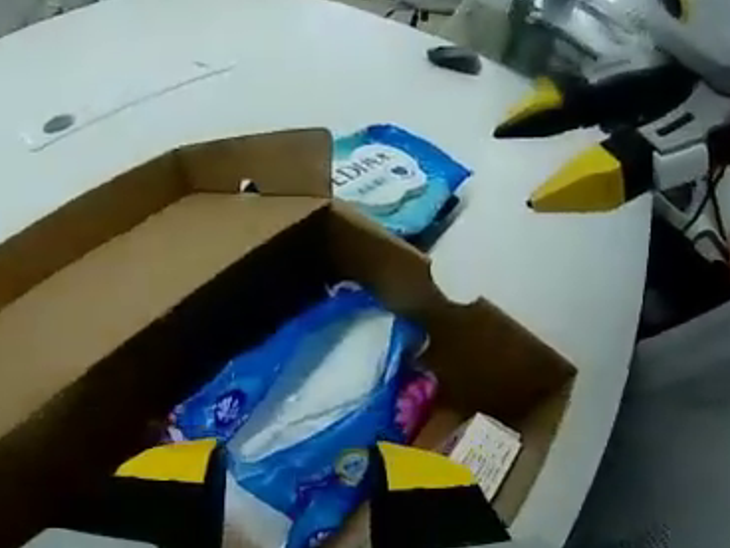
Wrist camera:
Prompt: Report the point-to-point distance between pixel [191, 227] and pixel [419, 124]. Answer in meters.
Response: Around 0.33 m.

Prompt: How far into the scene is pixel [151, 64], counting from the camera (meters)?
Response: Around 0.48 m.

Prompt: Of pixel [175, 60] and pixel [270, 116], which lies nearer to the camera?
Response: Pixel [270, 116].

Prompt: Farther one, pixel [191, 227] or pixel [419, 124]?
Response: Pixel [419, 124].

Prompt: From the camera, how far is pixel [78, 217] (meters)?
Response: Around 0.24 m.

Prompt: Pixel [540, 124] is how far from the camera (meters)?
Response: Around 0.22 m.

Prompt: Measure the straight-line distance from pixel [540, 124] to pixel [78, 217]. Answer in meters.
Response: Around 0.31 m.

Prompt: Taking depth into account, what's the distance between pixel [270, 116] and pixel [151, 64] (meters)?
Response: Around 0.23 m.

